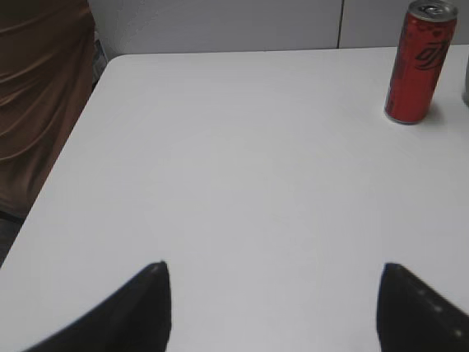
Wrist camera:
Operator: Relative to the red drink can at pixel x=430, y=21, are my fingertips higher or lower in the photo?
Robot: lower
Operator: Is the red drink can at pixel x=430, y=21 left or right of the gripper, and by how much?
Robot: 0.171 m right
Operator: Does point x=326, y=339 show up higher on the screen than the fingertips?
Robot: no
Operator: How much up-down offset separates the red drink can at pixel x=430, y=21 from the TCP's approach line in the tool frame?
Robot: 0.085 m up
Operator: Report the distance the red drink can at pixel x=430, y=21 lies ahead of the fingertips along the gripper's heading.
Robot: 0.368 m
